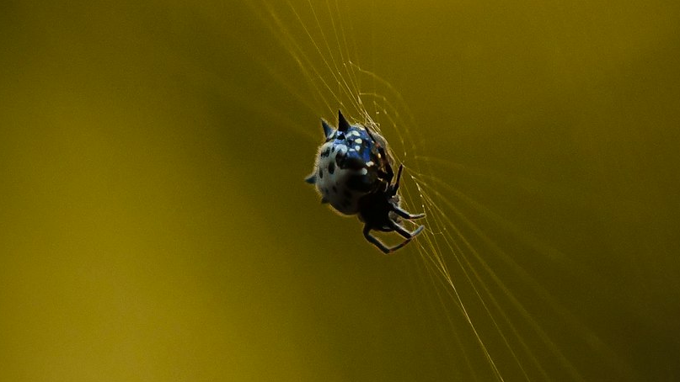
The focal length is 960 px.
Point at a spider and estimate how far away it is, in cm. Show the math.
Location: (361, 182)
Opposite edges: (323, 119), (402, 246)
Size in pixels = √((402 − 323)² + (246 − 119)²) = 150 px
Physical size ≈ 1.1 cm
Distance from the camera = focal length × physical size ÷ size in pixels = 960 × 1.1 ÷ 150 = 7.0 cm
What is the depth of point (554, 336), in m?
0.091
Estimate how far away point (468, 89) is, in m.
0.090
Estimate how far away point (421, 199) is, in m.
0.088
